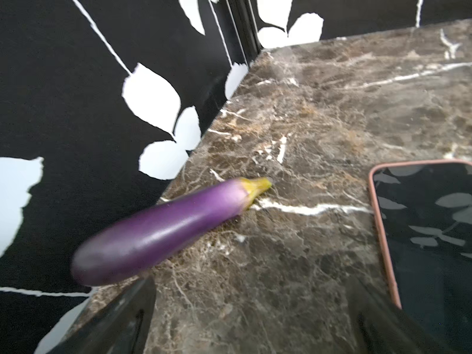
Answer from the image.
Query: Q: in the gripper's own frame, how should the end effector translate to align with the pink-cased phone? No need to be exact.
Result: right by 10 cm, down by 4 cm
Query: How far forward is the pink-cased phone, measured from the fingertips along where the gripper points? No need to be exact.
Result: 2 cm
